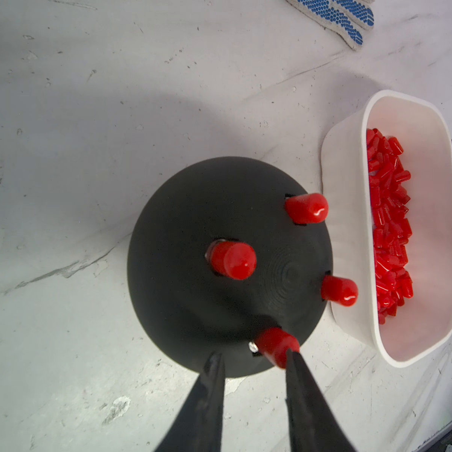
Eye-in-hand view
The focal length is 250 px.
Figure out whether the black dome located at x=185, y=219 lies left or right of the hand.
left
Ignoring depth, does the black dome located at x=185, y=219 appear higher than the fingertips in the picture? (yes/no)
yes
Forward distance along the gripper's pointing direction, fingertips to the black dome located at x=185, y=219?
approximately 33 millimetres
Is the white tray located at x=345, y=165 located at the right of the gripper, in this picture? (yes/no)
yes
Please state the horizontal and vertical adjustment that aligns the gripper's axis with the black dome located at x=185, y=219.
left 31 millimetres, then up 41 millimetres
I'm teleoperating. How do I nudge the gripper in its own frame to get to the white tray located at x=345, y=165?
right 81 millimetres, then up 26 millimetres, then forward 172 millimetres
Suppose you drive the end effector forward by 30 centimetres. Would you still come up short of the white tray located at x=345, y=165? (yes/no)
no
